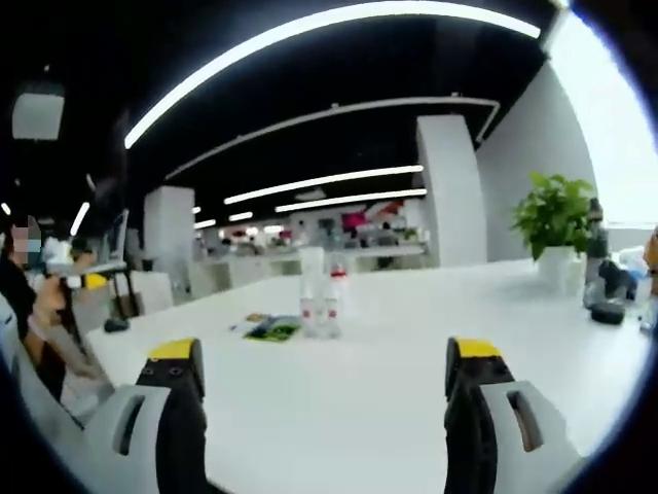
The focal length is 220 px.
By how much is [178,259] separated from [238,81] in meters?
3.172

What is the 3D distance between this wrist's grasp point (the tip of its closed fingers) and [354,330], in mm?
370

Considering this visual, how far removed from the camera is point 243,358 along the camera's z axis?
13.80 inches

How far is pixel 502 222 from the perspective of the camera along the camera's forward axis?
2404 millimetres

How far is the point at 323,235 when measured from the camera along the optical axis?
4272 mm

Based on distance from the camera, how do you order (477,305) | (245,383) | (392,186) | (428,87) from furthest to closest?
(392,186) → (428,87) → (477,305) → (245,383)

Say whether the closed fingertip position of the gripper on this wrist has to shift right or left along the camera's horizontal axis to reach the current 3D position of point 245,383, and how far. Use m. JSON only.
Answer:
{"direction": "left", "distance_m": 0.136}

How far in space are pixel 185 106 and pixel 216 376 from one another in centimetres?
321.7

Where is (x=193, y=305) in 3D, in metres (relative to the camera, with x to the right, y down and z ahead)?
(-0.521, 0.231, 0.721)

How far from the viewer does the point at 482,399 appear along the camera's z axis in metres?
0.048

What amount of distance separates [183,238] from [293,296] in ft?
12.677

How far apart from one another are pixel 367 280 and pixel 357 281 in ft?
0.166

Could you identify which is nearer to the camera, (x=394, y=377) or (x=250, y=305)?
(x=394, y=377)

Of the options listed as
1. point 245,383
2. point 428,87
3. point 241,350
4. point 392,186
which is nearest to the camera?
point 245,383

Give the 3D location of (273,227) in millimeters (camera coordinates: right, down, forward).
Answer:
(-1124, -390, 4558)

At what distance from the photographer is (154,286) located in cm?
168.2

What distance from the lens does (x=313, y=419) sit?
0.197 meters

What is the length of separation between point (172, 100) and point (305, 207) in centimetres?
338.3

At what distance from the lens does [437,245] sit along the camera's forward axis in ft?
7.459

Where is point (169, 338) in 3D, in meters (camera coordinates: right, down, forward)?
(-0.394, 0.229, 0.404)

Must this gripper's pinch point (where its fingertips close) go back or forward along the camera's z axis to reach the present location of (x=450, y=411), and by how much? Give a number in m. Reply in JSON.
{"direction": "back", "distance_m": 0.067}

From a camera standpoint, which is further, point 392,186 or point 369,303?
point 392,186

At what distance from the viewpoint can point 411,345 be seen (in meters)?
0.363

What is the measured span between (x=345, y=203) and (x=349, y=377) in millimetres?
4435

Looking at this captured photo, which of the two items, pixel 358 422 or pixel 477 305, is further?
pixel 477 305

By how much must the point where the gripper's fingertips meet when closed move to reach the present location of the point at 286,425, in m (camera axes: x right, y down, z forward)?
(-0.057, 0.150, 0.056)

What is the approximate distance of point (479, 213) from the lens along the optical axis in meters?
2.007
